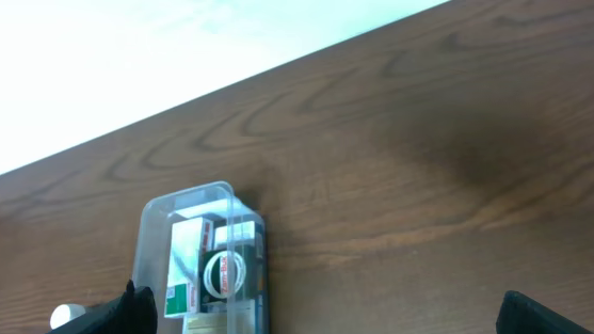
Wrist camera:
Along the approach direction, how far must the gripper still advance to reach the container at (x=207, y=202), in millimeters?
Approximately 316mm.
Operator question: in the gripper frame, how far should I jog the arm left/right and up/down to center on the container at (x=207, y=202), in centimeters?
Move the gripper 15.1cm left and 12.2cm down.
